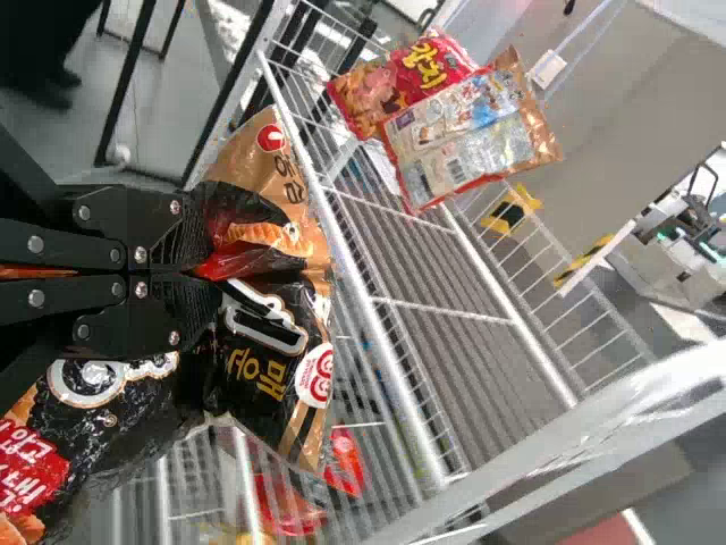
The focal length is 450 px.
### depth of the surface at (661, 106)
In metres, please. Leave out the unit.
1.584

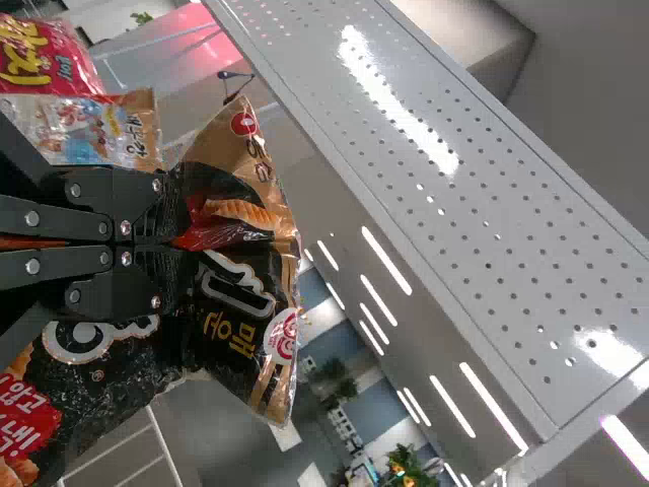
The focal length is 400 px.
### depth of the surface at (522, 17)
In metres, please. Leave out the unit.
1.736

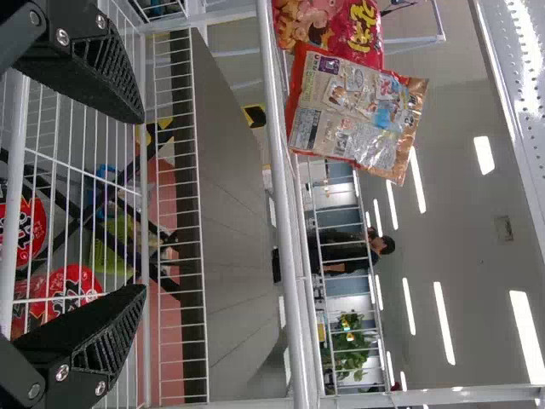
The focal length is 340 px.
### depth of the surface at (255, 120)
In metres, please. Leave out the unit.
1.752

